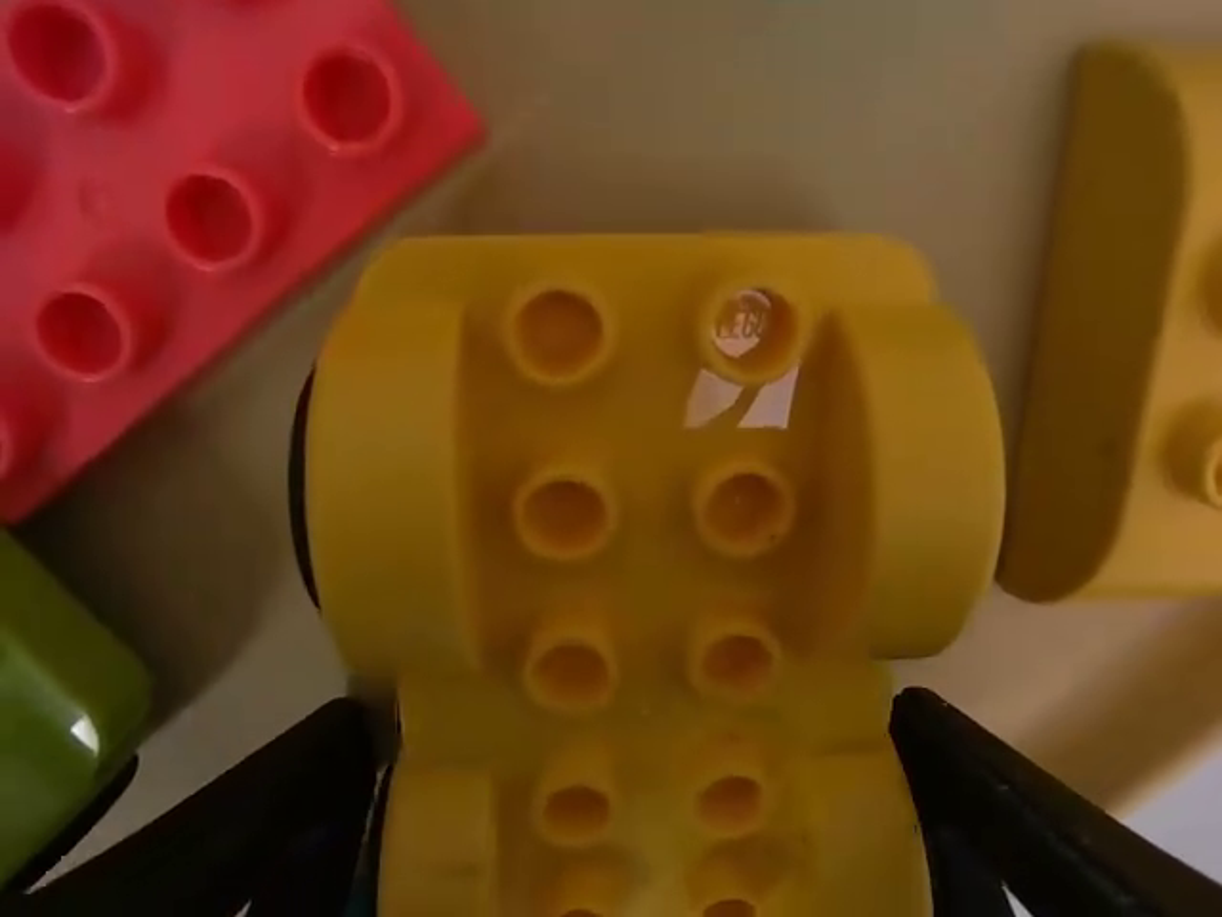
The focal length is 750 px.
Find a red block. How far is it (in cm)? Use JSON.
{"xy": [239, 182], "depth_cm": 6.4}
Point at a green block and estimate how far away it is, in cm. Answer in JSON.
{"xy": [48, 705], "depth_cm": 7.0}
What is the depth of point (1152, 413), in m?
0.073
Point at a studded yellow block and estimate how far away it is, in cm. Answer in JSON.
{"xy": [650, 497], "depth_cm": 6.4}
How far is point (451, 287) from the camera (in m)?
0.062
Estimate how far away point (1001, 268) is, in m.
0.087
